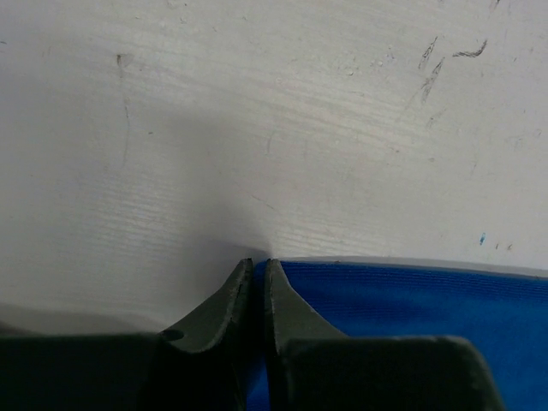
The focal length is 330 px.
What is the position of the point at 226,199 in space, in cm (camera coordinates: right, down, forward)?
(-2.2, -0.4, 14.2)

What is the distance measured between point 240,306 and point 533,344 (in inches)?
7.56

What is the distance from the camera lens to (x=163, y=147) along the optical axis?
0.132 meters

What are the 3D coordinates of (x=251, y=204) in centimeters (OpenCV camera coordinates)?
(-1.2, -0.2, 14.4)

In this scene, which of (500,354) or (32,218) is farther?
(500,354)

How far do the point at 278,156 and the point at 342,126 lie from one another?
0.098ft

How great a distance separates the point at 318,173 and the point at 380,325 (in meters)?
0.087

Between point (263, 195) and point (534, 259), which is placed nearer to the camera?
point (263, 195)

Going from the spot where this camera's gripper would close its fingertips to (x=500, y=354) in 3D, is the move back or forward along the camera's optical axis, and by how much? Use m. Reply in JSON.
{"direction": "forward", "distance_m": 0.040}

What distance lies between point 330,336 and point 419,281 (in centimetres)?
11.2

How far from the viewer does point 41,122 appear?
122mm

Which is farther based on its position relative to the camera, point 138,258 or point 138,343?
point 138,258

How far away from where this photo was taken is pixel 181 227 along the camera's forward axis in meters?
0.142

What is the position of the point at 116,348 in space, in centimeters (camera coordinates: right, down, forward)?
(-1.6, 1.4, 3.2)

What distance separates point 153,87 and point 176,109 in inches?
0.44

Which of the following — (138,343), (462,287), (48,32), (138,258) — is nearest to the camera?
(138,343)

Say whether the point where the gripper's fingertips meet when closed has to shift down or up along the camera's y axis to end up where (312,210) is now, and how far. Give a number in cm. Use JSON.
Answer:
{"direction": "up", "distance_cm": 2.4}

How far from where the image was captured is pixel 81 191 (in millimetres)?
131

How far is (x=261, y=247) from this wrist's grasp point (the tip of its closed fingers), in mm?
7

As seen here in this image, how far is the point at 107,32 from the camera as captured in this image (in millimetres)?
118

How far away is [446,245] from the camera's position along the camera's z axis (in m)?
0.167

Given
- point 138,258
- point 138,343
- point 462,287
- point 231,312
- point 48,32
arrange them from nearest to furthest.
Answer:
point 138,343
point 231,312
point 48,32
point 138,258
point 462,287

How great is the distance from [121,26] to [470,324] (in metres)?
0.214

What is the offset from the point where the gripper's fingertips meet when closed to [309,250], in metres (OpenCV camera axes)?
(0.022, -0.005, 0.006)

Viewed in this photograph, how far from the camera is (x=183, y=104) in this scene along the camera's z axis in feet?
0.422

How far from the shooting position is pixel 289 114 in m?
0.136

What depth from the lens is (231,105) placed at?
0.132 meters
